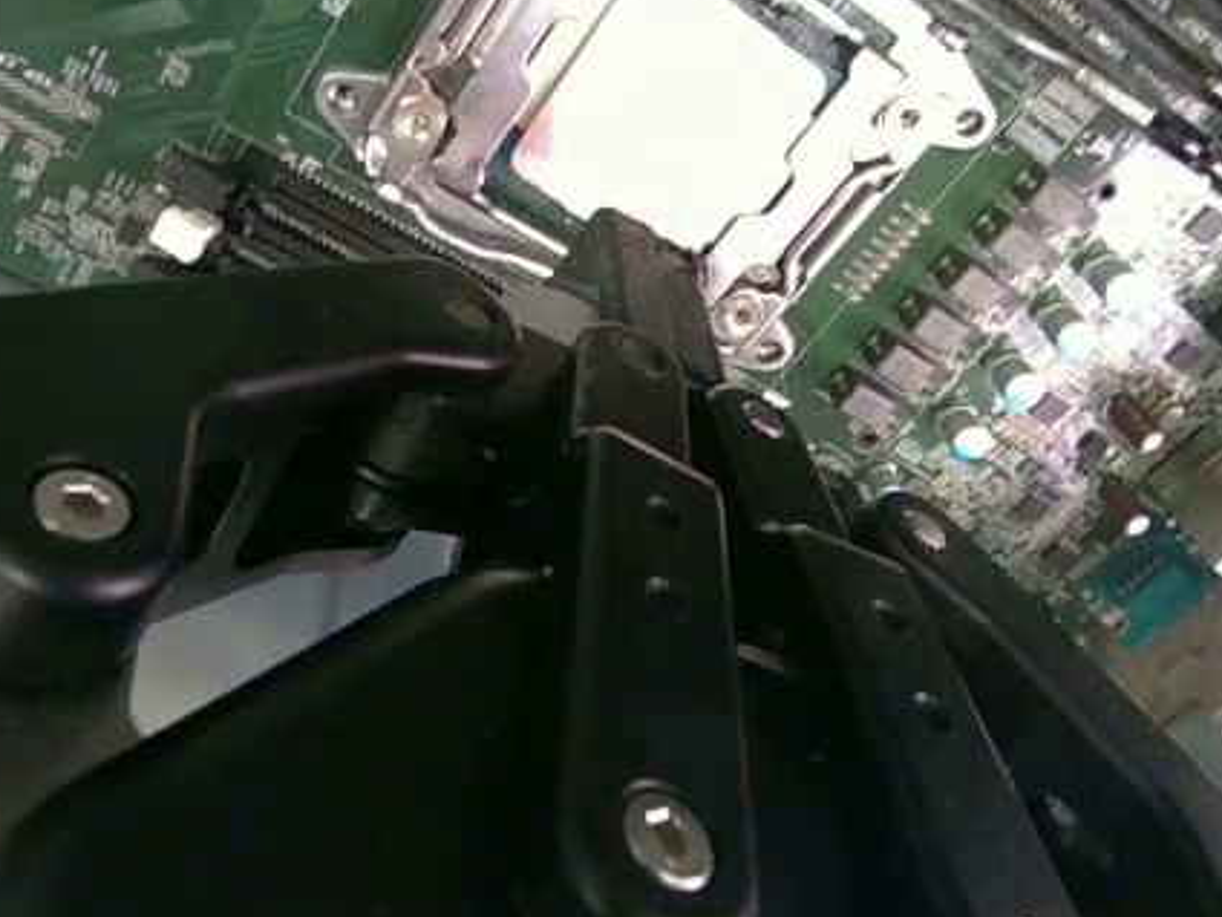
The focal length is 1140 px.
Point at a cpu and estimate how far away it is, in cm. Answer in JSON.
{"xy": [670, 99], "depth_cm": 19.1}
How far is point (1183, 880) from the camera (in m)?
0.084
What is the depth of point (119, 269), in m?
0.211
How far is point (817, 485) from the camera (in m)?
0.117
